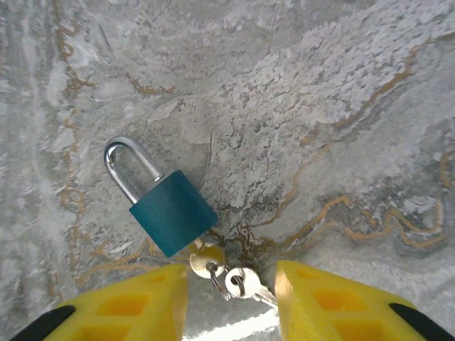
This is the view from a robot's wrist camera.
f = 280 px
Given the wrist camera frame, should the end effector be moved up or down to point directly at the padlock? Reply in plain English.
Up from the camera's view.

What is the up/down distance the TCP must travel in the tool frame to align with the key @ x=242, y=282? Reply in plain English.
1.4 cm down.

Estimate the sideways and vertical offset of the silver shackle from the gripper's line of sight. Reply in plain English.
Jog 4.5 cm left and 3.5 cm up.

